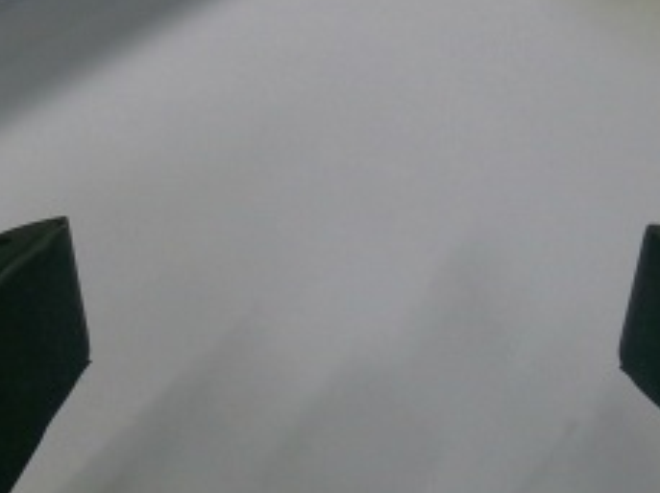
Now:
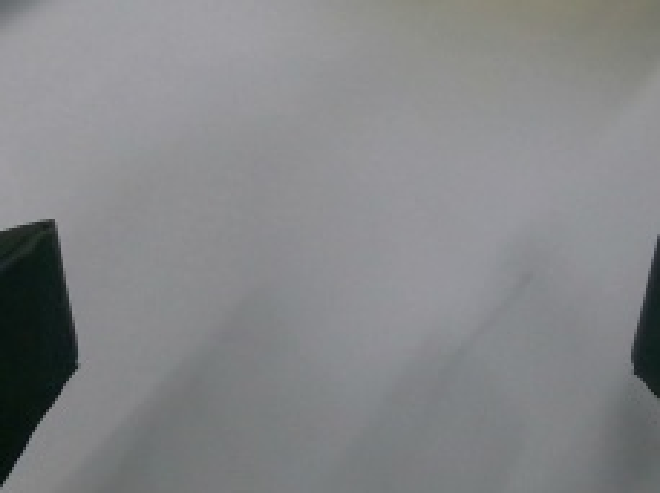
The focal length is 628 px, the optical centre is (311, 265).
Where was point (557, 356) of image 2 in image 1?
out of view
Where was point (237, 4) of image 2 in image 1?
[272, 113]
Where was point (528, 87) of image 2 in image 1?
[562, 222]
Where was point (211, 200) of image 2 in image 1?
[249, 323]
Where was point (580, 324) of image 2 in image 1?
[626, 477]
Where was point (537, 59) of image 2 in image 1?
[569, 193]
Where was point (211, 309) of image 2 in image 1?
[250, 447]
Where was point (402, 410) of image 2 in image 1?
out of view
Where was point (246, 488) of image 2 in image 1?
out of view
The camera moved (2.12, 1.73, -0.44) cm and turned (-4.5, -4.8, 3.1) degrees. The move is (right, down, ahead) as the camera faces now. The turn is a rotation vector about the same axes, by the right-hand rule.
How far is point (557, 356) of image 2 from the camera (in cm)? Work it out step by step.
Same point in image 1: out of view, so can't triangulate
Depth ≈ 12.4 cm
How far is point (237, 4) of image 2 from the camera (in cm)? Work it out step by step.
Same point in image 1: (272, 113)
Lens distortion: small
Corrected for the turn = (272, 113) rotated by (4.5, 4.8, -3.1) degrees = (315, 61)
Parallax in x = 315 − 237 = 78 px
Pixels from centre = 315 − 311 = 4 px
Depth = (focal length × move right − pixels from centre × move ahead) ÷ parallax = (628 × 2.12 − 4 × (-0.44)) ÷ 78 = (1331.36 − (-1.76)) ÷ 78 = 1333.12 ÷ 78 = 17.1 cm
